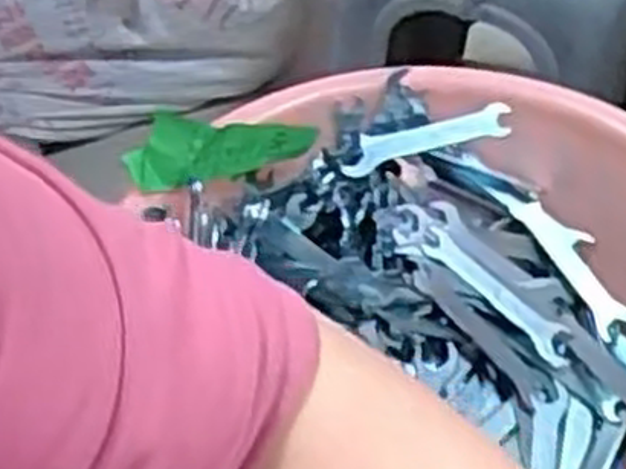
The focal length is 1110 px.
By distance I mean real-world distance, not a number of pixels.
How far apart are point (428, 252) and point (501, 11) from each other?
550 mm

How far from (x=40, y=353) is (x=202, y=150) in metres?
0.431

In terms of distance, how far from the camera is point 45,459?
251mm

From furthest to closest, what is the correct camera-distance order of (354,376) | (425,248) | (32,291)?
(425,248) → (354,376) → (32,291)

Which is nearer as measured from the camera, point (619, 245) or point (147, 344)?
point (147, 344)

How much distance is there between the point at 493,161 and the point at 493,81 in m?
0.051

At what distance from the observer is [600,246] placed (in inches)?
28.25

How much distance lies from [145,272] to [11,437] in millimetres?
55

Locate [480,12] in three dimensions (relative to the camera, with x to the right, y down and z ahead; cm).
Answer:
(17.5, -23.3, 116.4)

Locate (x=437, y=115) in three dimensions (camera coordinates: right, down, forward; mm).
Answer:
(81, -78, 727)

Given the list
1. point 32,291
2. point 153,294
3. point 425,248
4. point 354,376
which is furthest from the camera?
point 425,248

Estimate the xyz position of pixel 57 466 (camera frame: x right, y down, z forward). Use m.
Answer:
(-0.059, 0.053, 0.254)

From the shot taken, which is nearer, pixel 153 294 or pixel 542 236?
pixel 153 294

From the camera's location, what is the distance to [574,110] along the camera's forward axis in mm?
699

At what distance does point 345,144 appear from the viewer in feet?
2.329

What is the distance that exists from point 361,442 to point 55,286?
9.3 cm

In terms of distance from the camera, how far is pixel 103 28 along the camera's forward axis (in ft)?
4.899

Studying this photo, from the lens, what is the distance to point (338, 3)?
153.9 centimetres

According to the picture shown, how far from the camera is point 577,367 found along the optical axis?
69.2cm

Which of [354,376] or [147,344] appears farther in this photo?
[354,376]

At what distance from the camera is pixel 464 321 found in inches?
26.87

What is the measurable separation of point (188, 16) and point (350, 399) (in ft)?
3.986

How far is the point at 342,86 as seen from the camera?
73.1 centimetres
